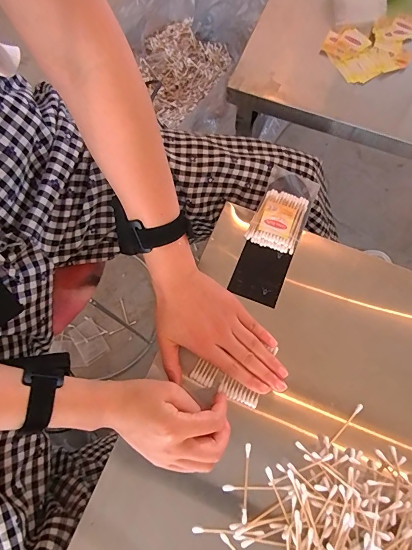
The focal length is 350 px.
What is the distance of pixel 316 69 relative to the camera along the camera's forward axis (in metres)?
0.550

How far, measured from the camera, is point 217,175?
472 millimetres

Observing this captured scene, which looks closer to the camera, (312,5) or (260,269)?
(260,269)

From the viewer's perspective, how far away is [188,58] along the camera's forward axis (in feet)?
3.298

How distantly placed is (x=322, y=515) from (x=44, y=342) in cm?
37.2

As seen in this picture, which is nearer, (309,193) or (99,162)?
(99,162)

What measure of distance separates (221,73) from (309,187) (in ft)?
2.200

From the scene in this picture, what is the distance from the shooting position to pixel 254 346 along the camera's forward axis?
0.391 meters

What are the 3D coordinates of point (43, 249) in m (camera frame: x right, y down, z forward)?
(-0.189, -0.029, 0.410)

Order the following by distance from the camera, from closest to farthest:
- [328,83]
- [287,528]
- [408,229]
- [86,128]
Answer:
[86,128]
[287,528]
[328,83]
[408,229]

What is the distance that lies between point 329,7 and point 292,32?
7.7 cm

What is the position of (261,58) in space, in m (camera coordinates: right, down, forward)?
(0.088, -0.340, 0.557)

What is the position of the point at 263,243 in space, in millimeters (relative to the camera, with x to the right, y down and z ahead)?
(72, -39, 441)

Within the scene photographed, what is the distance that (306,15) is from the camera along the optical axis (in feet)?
1.917

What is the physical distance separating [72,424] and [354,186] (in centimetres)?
99.6

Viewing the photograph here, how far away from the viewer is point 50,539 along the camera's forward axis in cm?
36.7

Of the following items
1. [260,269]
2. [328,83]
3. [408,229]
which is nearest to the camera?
[260,269]

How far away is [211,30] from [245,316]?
0.914 meters

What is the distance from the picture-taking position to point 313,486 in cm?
35.7

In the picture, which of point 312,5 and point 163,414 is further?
point 312,5

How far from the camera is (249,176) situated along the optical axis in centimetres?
48.4

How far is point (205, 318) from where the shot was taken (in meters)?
0.389

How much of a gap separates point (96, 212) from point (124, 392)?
0.222 metres
